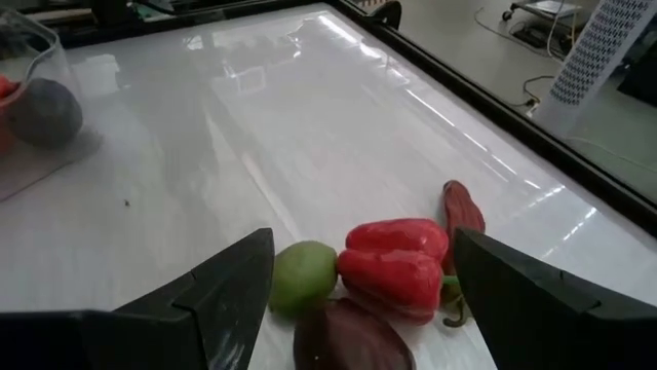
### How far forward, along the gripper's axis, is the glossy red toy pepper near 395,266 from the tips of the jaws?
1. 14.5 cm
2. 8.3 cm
2. 8.3 cm

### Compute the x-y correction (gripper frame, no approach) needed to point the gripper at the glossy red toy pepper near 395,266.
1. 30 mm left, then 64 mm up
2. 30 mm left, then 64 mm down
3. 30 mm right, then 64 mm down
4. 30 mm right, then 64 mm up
3. 30 mm right, then 64 mm down

